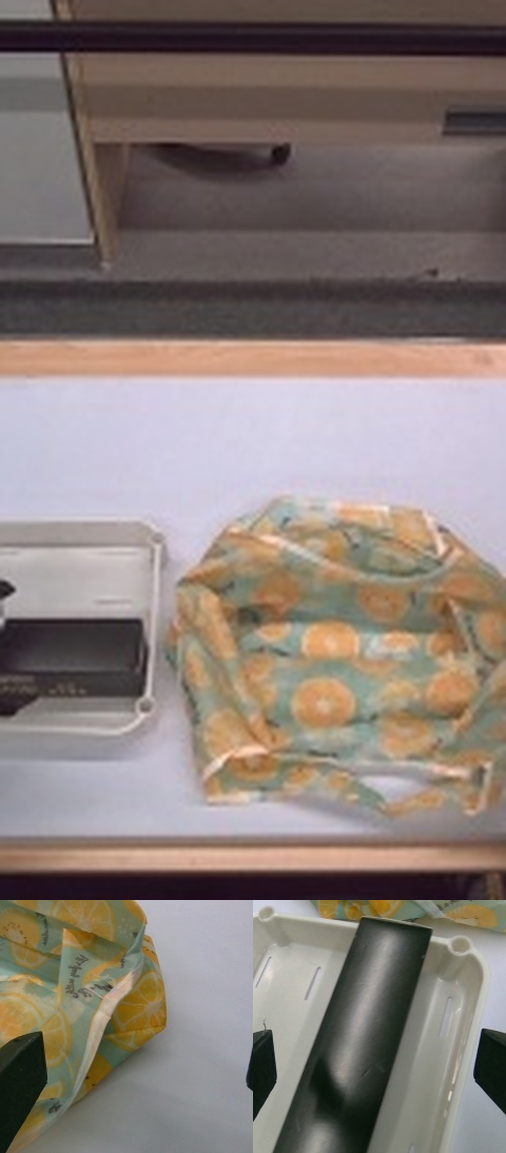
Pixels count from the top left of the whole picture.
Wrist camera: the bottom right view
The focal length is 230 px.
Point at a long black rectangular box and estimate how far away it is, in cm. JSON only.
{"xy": [364, 1037], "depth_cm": 12.9}
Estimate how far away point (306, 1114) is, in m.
0.12
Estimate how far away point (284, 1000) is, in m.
0.21
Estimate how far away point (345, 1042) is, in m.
0.13
